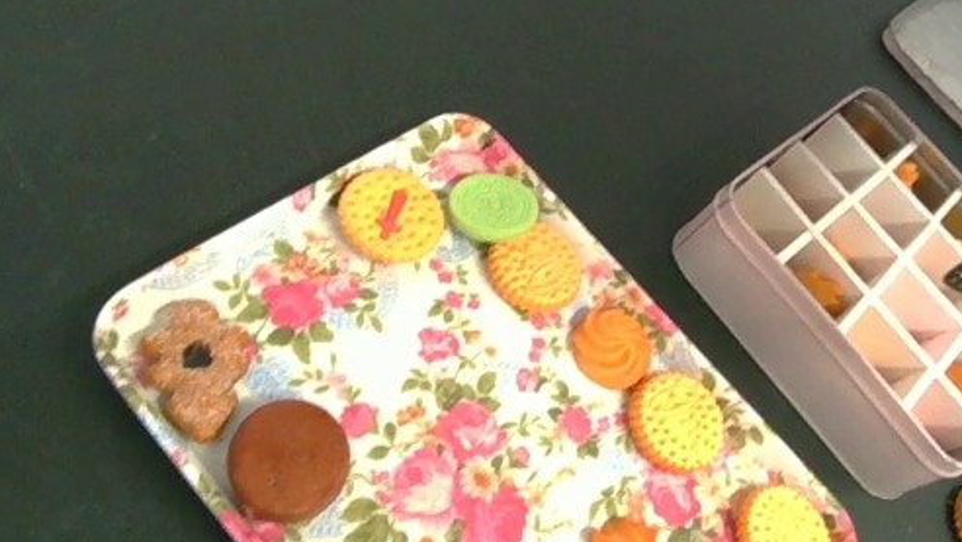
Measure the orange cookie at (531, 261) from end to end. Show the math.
Actual size ≈ 4.0 cm
Endpoints: (519, 234), (553, 309)
Size in pixels = √((553 - 519)² + (309 - 234)²) = 82 px
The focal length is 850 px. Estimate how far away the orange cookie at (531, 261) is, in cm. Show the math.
Depth = focal length · actual size / size in pixels = 850 · 4.0 / 82 = 41.5 cm
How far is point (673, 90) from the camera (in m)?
0.542
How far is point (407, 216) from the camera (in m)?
0.390
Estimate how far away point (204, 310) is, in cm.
33.4
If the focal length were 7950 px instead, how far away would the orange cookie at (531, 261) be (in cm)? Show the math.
Depth = focal length · actual size / size in pixels = 7950 · 4.0 / 82 = 387.8 cm
